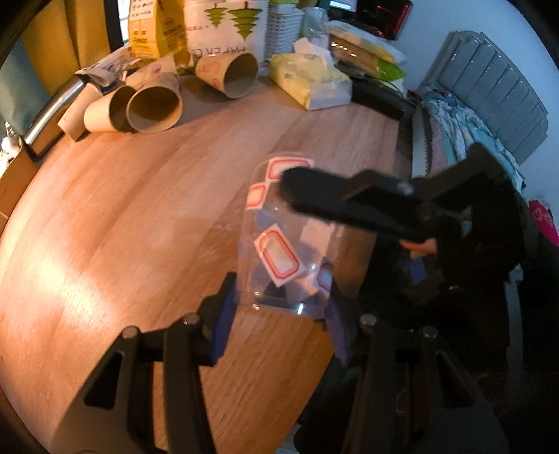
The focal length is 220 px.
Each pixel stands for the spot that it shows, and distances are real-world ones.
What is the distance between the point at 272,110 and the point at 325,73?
0.323 ft

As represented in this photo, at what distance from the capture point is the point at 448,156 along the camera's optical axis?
2.604ft

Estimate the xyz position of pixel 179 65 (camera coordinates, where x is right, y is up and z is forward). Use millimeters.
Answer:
(-189, 312, 294)

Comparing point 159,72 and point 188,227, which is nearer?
point 188,227

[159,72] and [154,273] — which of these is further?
[159,72]

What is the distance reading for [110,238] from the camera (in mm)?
170

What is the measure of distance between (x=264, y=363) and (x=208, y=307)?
9.9 cm

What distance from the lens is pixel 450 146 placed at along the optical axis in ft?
2.73

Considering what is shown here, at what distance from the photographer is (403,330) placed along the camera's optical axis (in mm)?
72

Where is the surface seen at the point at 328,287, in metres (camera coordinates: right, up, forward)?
(0.025, -0.030, 0.100)

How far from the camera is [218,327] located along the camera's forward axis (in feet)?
0.26

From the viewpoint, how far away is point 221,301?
92 mm

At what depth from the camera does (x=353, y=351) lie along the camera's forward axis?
65 mm

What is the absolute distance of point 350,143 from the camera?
10.53 inches

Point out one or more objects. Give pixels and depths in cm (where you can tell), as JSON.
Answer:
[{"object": "clear cup", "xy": [279, 245]}, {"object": "bench", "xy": [123, 227], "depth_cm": 17.7}]

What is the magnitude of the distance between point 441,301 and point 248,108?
0.32 meters

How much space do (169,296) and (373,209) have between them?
0.17 metres

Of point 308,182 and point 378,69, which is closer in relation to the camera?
point 308,182
